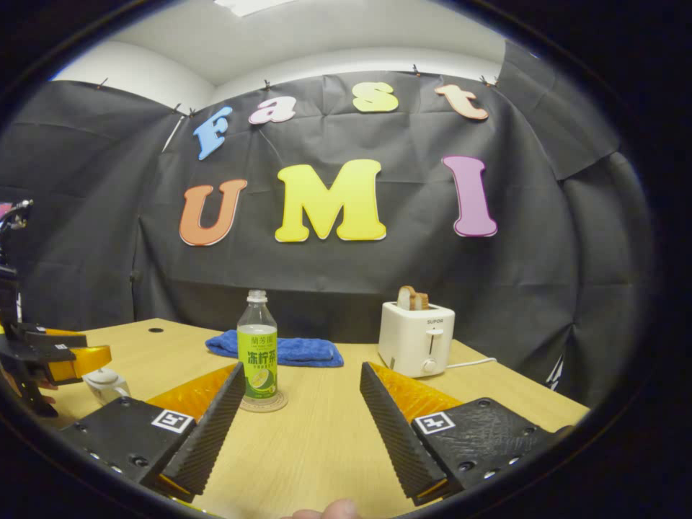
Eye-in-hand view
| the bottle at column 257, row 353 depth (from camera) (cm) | 29.2 |
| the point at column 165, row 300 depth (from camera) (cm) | 75.9 |
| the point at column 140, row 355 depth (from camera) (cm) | 35.0 |
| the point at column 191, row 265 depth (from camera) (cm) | 77.0 |
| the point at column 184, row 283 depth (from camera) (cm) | 75.6 |
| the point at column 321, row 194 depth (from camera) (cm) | 74.9 |
